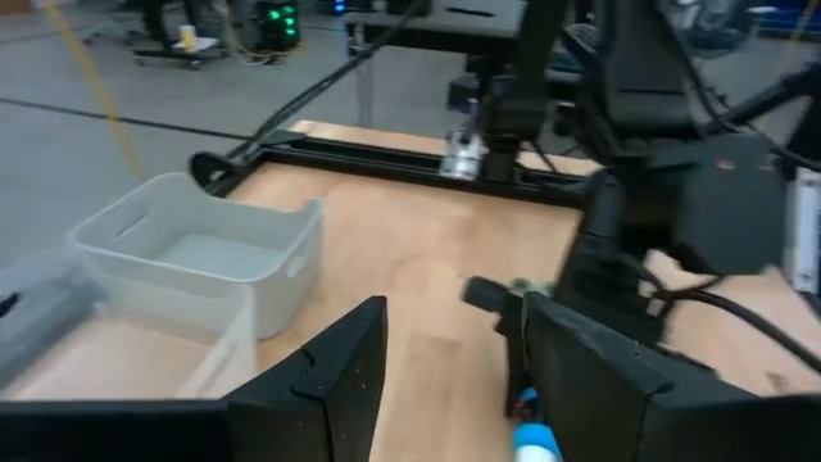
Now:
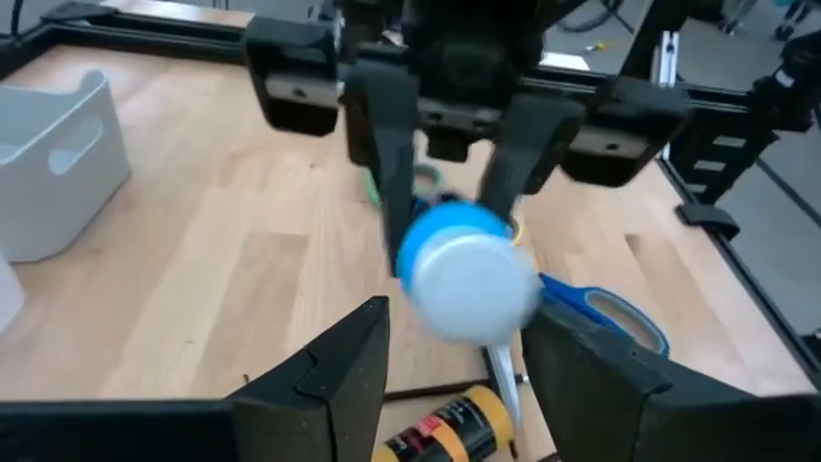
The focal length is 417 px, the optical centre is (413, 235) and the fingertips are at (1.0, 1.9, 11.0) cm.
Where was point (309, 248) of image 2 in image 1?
[463, 352]
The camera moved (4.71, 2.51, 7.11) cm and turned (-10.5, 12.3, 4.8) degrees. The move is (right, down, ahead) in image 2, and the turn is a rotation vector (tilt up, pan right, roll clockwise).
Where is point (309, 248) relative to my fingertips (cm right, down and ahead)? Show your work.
In image 1: (463, 352)
Lens distortion: small
Corrected for the turn = (463, 352) rotated by (10.5, -12.3, -4.8) degrees = (379, 272)
Shift in x = 379 - 309 = 70 px
Pixels from centre = 379 - 413 = -34 px
Depth = (focal length · move right - pixels from centre · move ahead) / shift = (417 · 4.71 - (-34) · 7.11) / 70 = (1964.07 - (-241.74)) / 70 = 2205.81 / 70 = 31.5 cm
Right of the camera = (x - centre x) · depth / focal length = (309 - 413) · 31.5 / 417 = -7.9 cm
Down from the camera = (y - centre y) · depth / focal length = (248 - 235) · 31.5 / 417 = 1.0 cm
Offset = (right, down, depth) - fingertips = (-7.9, 1.0, 31.5) - (1.0, 1.9, 11.0) = (-8.9, -0.9, 20.5) cm
If I closed now, would that point be between the fingertips? no
